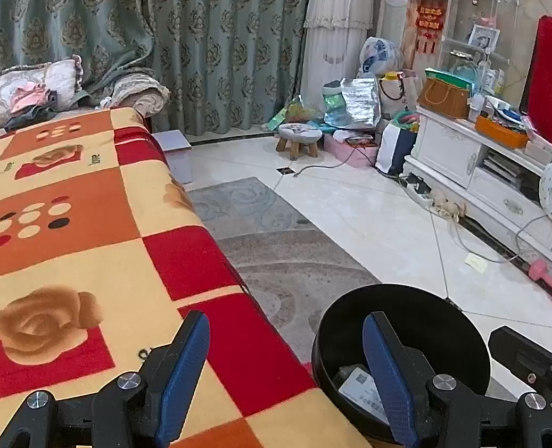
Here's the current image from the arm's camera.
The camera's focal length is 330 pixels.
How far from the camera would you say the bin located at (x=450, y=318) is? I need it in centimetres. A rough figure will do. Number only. 35
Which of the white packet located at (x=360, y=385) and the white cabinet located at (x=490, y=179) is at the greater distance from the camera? white cabinet
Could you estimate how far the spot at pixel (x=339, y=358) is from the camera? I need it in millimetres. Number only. 419
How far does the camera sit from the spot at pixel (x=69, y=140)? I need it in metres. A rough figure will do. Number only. 0.70
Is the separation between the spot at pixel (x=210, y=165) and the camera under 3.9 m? yep
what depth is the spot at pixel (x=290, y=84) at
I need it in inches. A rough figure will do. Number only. 93
